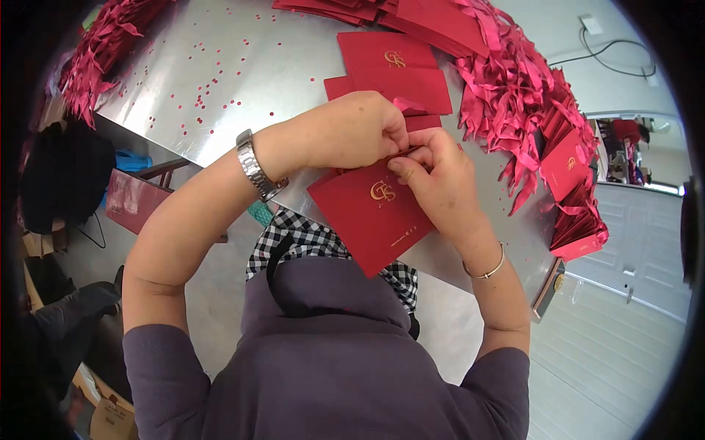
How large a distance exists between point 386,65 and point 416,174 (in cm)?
16.7

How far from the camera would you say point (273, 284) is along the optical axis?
32.2cm

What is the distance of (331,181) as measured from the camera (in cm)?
22.9

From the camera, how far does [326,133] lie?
0.473ft

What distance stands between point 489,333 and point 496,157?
28.4cm

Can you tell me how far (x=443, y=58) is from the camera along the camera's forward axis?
25.8cm

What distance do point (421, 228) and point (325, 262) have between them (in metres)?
0.165

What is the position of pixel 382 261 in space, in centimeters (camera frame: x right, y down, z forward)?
(3.4, 3.8, 28.4)

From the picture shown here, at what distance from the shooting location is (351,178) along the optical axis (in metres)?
0.236

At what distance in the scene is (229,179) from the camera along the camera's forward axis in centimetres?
13.5

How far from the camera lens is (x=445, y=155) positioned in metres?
0.182

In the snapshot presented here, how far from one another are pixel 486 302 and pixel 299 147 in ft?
0.944

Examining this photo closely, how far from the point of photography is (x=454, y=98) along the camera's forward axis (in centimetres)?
28.3

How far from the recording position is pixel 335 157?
0.158 metres

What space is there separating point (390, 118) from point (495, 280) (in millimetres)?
211

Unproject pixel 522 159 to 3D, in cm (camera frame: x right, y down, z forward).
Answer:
(30.0, -13.1, 30.9)

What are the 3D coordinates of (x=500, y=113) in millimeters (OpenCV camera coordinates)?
(221, -180, 255)

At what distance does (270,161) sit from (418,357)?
23.2 centimetres
